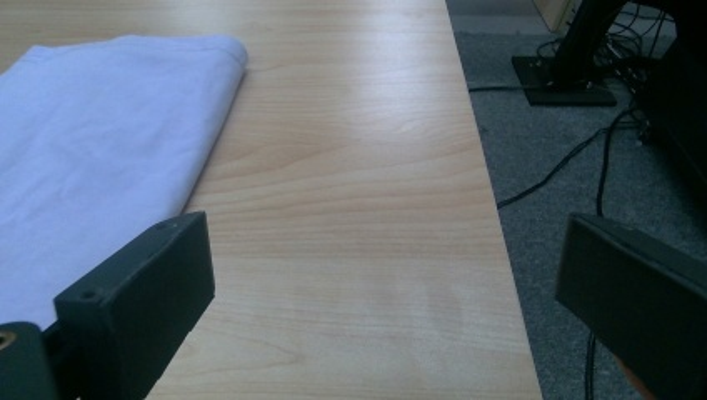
Work out how far the cloth located at 90,142 is from the surface at 295,189. (in centimeters) Number only. -> 13.0
Work out how far the surface at 197,185 is from the surface at 436,332. (in centimeters) Number only. -> 16.2
Work out how far the surface at 330,247 is from the surface at 67,35. (in centimeters) Number only. -> 36.1
Work out how far the surface at 562,320 is from the surface at 239,142. (in centimeters) Number only. -> 87.6
which of the cloth located at 90,142 and the surface at 436,332 does the camera see from farther away -> cloth located at 90,142
Does the camera see the surface at 562,320 from a shorter distance than the surface at 330,247? Write 1 for yes and 0 for no. -> 0
Which is nearer in depth, the surface at 197,185 or the surface at 67,35? -> surface at 197,185
